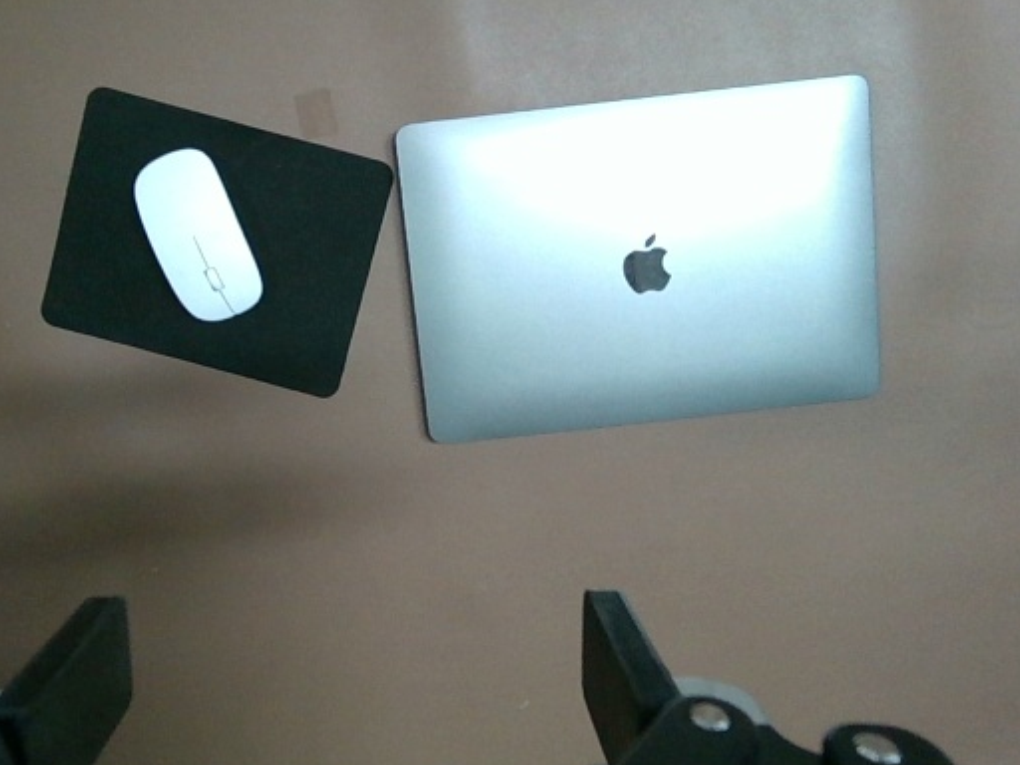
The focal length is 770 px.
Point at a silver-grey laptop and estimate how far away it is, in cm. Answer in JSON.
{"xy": [644, 259], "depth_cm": 50.5}
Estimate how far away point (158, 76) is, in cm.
50.0
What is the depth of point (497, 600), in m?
0.54
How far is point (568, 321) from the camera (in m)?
0.51
